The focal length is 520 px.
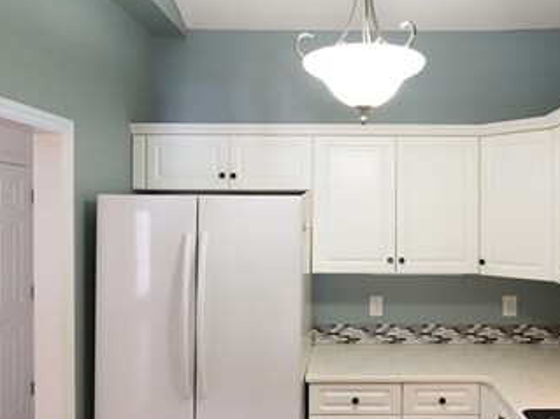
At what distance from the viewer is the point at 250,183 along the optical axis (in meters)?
2.91

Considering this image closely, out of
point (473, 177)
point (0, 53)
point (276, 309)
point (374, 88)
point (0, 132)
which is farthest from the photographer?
point (0, 132)

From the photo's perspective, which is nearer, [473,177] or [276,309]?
[276,309]

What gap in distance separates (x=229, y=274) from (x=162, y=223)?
1.19 ft

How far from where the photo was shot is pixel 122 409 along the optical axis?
2.32 metres

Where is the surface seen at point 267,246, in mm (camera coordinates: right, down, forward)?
(-45, 168, 2307)

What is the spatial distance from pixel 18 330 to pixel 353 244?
267 centimetres

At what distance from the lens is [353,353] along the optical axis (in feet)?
9.40

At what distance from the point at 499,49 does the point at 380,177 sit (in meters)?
1.13

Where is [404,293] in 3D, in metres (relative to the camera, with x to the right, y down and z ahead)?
(0.76, 0.52, 3.08)

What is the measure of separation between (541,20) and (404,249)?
5.07 ft

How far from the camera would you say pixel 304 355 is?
250 centimetres

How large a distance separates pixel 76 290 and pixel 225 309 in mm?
649

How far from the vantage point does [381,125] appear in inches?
112

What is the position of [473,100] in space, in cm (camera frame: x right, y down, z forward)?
(117, -65, 312)

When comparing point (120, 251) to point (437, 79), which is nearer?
point (120, 251)

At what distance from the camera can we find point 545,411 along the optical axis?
190cm

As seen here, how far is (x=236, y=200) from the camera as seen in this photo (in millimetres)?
2313

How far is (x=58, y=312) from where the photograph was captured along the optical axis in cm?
224

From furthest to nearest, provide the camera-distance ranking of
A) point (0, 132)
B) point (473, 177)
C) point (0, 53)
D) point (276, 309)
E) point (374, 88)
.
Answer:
point (0, 132) > point (473, 177) > point (276, 309) > point (0, 53) > point (374, 88)

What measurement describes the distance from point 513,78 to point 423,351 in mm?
1724

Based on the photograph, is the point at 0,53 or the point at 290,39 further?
the point at 290,39

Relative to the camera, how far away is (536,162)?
8.26ft
